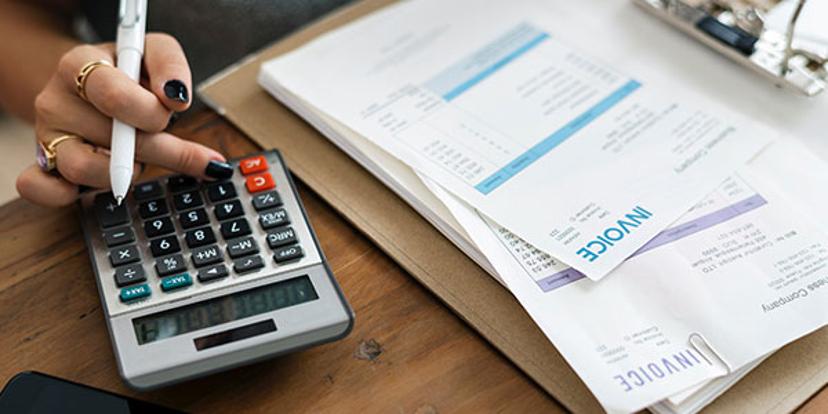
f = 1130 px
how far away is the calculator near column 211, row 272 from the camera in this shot Estimated at 20.9 inches.
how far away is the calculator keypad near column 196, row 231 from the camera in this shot Estimated at 21.6 inches.
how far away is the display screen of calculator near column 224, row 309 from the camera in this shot Estimated at 20.4 inches.
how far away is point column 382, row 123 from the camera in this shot Estimated at 24.0 inches.
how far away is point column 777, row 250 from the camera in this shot Estimated at 21.2 inches.
